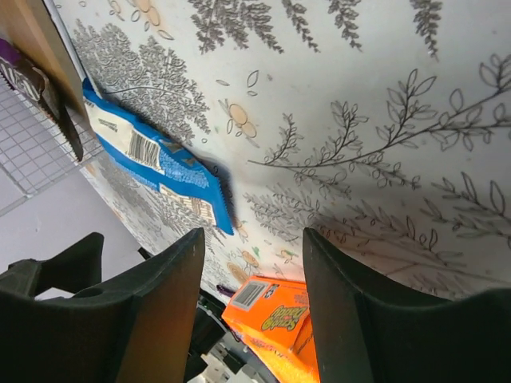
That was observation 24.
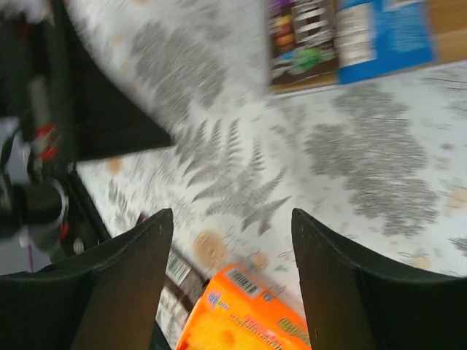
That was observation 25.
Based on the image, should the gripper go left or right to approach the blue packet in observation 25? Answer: right
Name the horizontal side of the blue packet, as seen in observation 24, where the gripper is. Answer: right
